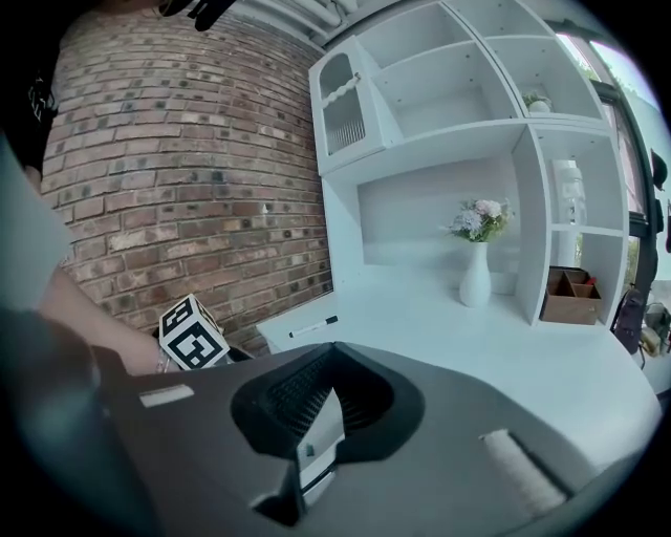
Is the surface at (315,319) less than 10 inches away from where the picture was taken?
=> No
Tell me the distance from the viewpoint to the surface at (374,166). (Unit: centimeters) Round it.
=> Roughly 54 centimeters
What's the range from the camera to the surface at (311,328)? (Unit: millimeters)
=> Roughly 408 millimeters
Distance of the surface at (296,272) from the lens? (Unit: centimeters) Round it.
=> Roughly 71 centimeters
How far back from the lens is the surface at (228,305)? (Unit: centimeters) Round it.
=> Roughly 49 centimeters
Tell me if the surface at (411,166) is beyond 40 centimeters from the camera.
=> Yes
